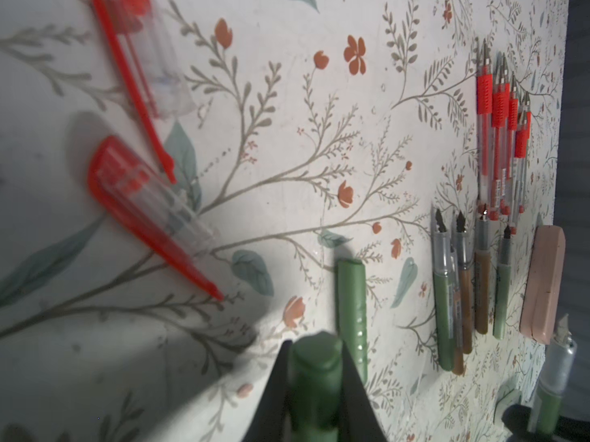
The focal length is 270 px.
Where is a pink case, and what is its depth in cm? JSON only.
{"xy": [539, 311], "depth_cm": 39.3}
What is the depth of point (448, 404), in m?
0.235
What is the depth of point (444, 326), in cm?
20.1
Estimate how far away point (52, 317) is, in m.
0.063
